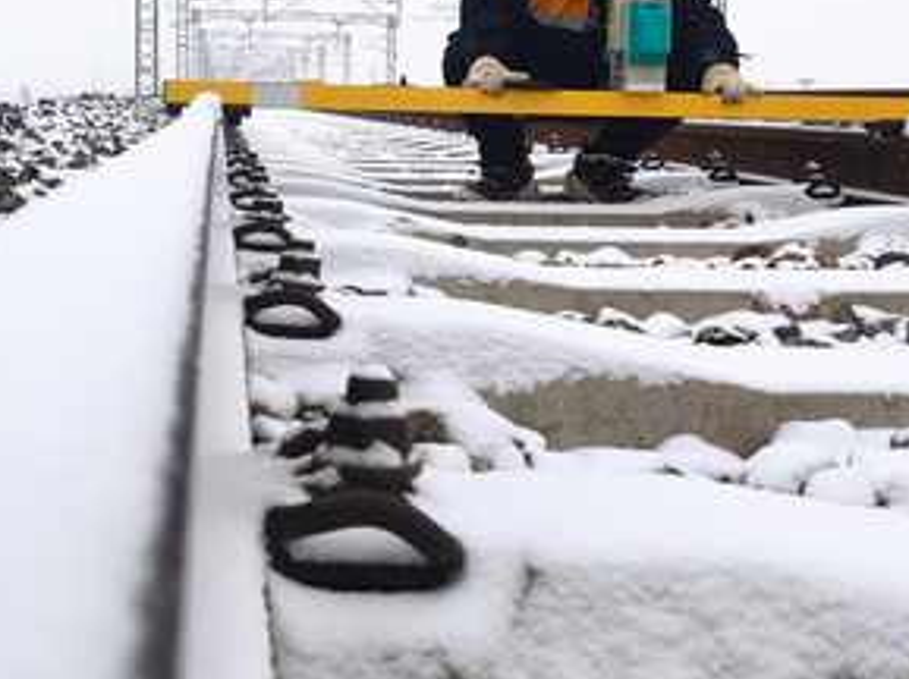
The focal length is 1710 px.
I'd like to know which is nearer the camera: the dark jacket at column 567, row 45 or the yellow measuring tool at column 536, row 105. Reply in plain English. Depth-wise, of the dark jacket at column 567, row 45 and the yellow measuring tool at column 536, row 105, the nearer is the yellow measuring tool.
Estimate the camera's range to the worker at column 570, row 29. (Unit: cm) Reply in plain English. Along the camera's viewing axis, the worker at column 570, row 29 is 422.3 cm out.
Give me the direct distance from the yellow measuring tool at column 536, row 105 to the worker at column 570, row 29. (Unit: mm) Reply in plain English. distance from the yellow measuring tool at column 536, row 105 to the worker at column 570, row 29 is roughly 590 mm
